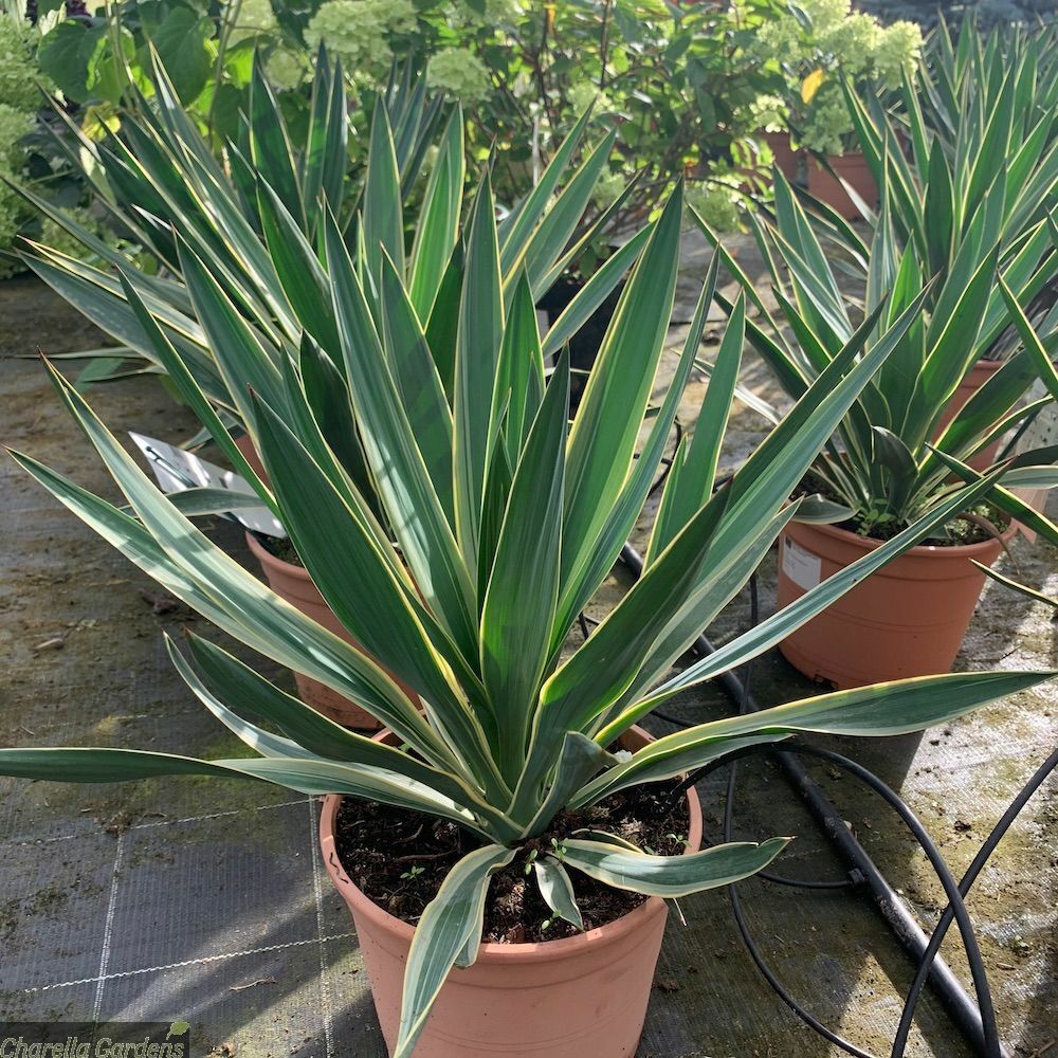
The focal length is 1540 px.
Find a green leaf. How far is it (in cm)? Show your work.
Pixel: (398, 457)
Opposite edges: (325, 222), (468, 657)
Size in the image = √((468 - 325)² + (657 - 222)²) = 458 px
Physical size ≈ 34.5 cm
Distance from the camera = focal length × physical size / size in the image = 1540 × 34.5 / 458 = 116.0 cm
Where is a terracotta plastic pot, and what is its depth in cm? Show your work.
Pixel: (879, 606)
Opposite edges: (780, 606), (977, 602)
Size in the image = √((977 - 780)² + (606 - 602)²) = 197 px
Physical size ≈ 21.4 cm
Distance from the camera = focal length × physical size / size in the image = 1540 × 21.4 / 197 = 167.3 cm
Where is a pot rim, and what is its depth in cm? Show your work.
Pixel: (500, 948)
Opposite edges: (332, 881), (662, 904)
Size in the image = √((662 - 332)² + (904 - 881)²) = 331 px
Physical size ≈ 24.4 cm
Distance from the camera = focal length × physical size / size in the image = 1540 × 24.4 / 331 = 113.5 cm
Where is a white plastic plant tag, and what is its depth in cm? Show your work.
Pixel: (201, 477)
Opposite edges: (129, 436), (286, 531)
Size in the image = √((286 - 129)² + (531 - 436)²) = 184 px
Physical size ≈ 19.1 cm
Distance from the camera = focal length × physical size / size in the image = 1540 × 19.1 / 184 = 159.9 cm
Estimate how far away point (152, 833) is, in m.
1.508
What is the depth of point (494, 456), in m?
1.160
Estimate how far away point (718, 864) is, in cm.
106.7
